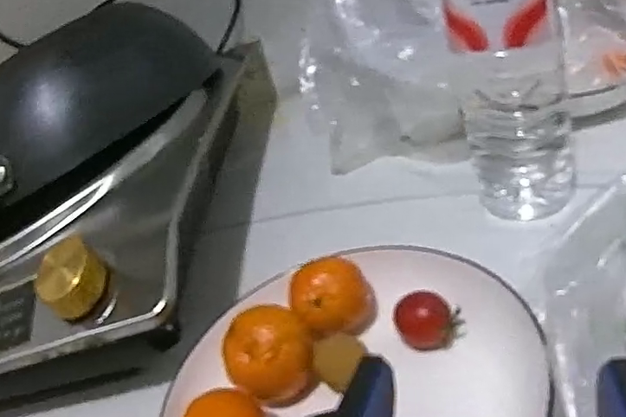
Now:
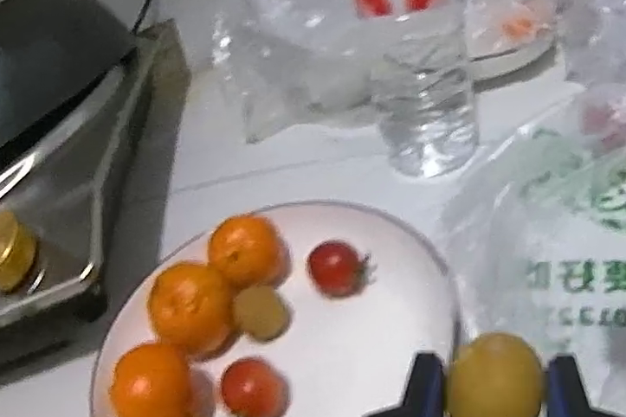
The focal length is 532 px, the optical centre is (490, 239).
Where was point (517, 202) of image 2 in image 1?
[618, 258]
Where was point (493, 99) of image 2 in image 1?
[592, 139]
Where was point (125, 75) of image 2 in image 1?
[207, 98]
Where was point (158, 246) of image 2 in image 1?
[238, 280]
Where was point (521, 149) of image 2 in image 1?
[624, 200]
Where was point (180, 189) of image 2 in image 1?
[263, 219]
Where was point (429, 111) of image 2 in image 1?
[525, 152]
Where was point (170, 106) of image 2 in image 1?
[255, 129]
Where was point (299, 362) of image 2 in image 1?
hidden
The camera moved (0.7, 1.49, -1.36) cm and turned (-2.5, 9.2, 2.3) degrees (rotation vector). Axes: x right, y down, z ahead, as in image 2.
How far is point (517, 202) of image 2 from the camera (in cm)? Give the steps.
In image 1: (618, 258)
Lens distortion: small
Corrected for the turn = (618, 258) rotated by (2.5, -9.2, -2.3) degrees = (530, 231)
Disparity in y = 231 - 202 = 29 px
Pixels from centre = 231 - 239 = -8 px
Depth = (focal length · move down - pixels from centre · move ahead) / disparity = (532 · 1.49 - (-8) · (-1.36)) / 29 = (792.68 - 10.88) / 29 = 781.8 / 29 = 27.0 cm
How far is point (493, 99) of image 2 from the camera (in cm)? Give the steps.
In image 1: (592, 139)
Lens distortion: small
Corrected for the turn = (592, 139) rotated by (2.5, -9.2, -2.3) degrees = (501, 114)
Disparity in y = 114 - 99 = 15 px
Pixels from centre = 114 - 239 = -125 px
Depth = (focal length · move down - pixels from centre · move ahead) / disparity = (532 · 1.49 - (-125) · (-1.36)) / 15 = (792.68 - 170) / 15 = 622.68 / 15 = 41.5 cm
